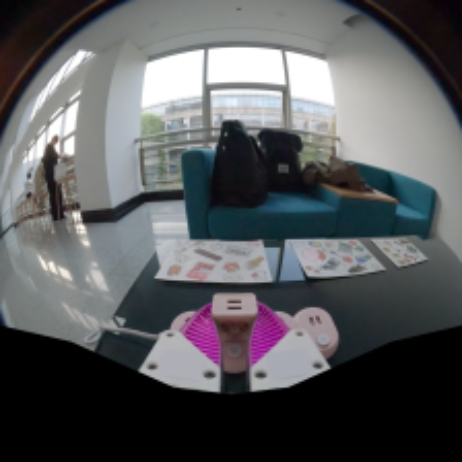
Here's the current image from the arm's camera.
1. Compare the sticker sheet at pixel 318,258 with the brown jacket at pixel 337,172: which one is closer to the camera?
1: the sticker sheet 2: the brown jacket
1
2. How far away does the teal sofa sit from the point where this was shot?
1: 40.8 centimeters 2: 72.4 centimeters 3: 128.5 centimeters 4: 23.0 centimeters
2
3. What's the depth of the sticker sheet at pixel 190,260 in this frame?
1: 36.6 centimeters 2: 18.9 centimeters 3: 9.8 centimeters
1
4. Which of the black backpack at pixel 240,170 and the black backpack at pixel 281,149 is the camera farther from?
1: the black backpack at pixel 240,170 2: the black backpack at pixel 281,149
2
